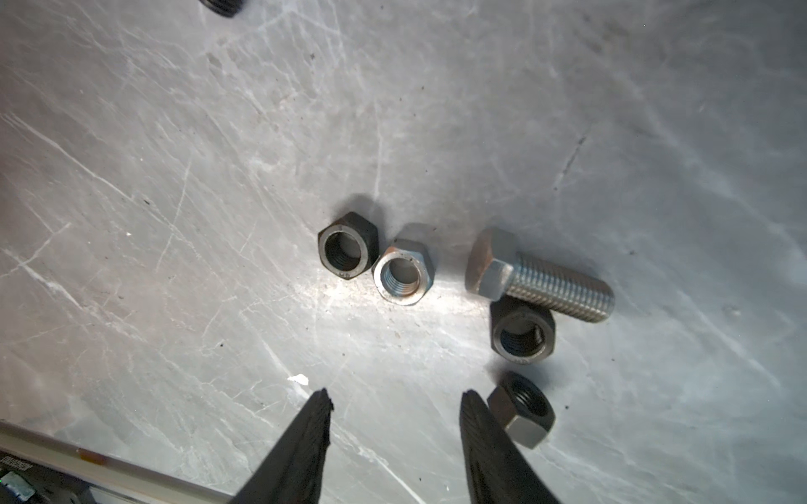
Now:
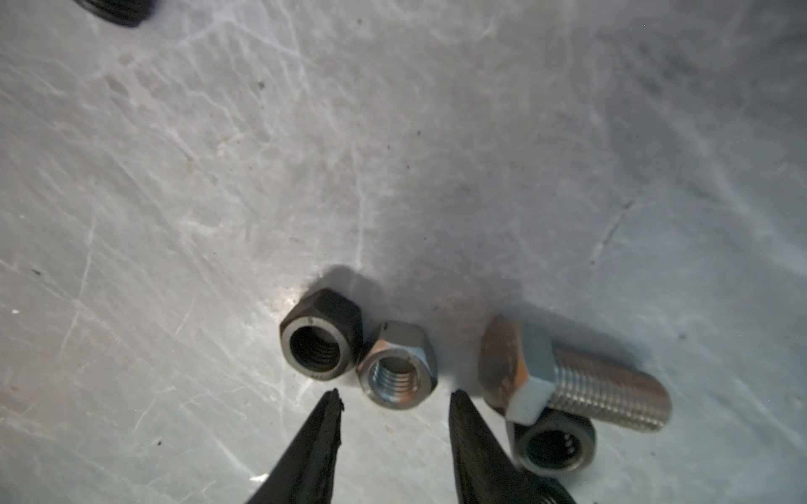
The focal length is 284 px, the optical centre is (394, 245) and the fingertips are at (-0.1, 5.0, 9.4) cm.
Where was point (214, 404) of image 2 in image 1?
[264, 311]
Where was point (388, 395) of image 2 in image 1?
[395, 290]
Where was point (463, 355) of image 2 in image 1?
[454, 267]
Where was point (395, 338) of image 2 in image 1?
[402, 246]
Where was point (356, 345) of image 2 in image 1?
[372, 252]
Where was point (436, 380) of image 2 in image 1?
[432, 284]
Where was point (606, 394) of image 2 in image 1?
[559, 287]
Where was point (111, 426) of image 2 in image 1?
[187, 330]
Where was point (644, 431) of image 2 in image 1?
[590, 319]
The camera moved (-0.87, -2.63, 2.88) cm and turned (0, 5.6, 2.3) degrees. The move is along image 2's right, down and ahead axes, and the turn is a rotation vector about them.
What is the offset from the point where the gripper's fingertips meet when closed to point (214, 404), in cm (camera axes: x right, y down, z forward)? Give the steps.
In image 1: (264, 311)
Lens distortion: small
With the camera's turn undone = (264, 311) rotated by (0, -5.6, -2.3) degrees = (232, 320)
Disparity in y = 320 − 404 = -84 px
Pixels from centre = 320 − 245 = 75 px
Depth = (focal length × move down − pixels from centre × move ahead) ÷ disparity = (284 × (-2.63) − 75 × 2.88) ÷ (-84) = (-746.92 − 216) ÷ (-84) = -962.92 ÷ (-84) = 11.5 cm
Right of the camera ≈ -7.3 cm
Down from the camera ≈ 6.1 cm
Offset = (right, down, depth) − fingertips = (-7.3, 6.1, 11.5) − (-0.1, 5.0, 9.4) = (-7.2, 1.1, 2.1) cm
Between the fingers? no
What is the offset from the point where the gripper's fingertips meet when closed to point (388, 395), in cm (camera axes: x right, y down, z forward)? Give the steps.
In image 1: (395, 290)
Lens distortion: small
With the camera's turn undone = (395, 290) rotated by (0, -5.6, -2.3) degrees = (369, 291)
Disparity in y = 291 − 395 = -104 px
Pixels from centre = 291 − 245 = 46 px
Depth = (focal length × move down − pixels from centre × move ahead) ÷ disparity = (284 × (-2.63) − 46 × 2.88) ÷ (-104) = (-746.92 − 132.48) ÷ (-104) = -879.4 ÷ (-104) = 8.5 cm
Right of the camera ≈ -0.2 cm
Down from the camera ≈ 4.2 cm
Offset = (right, down, depth) − fingertips = (-0.2, 4.2, 8.5) − (-0.1, 5.0, 9.4) = (-0.1, -0.8, -0.9) cm
Between the fingers? maybe
